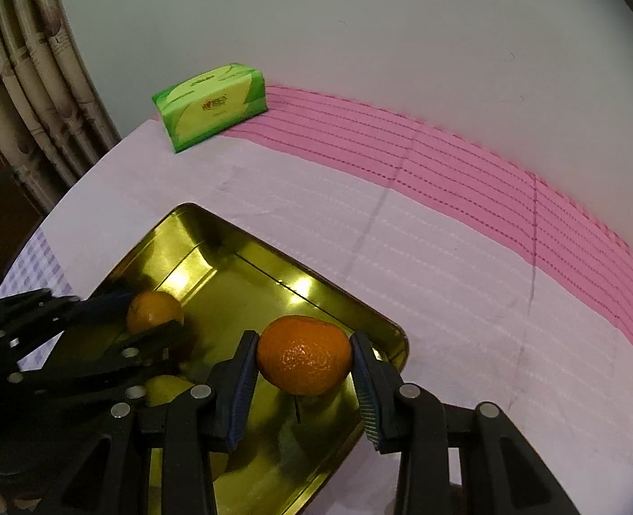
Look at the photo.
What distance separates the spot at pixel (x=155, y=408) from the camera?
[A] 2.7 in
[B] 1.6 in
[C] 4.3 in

A

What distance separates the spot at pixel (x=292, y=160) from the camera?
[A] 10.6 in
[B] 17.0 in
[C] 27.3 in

A

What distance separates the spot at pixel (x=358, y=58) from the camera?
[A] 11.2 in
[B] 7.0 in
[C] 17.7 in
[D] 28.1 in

A

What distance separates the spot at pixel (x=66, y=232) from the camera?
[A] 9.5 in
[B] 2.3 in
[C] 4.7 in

A

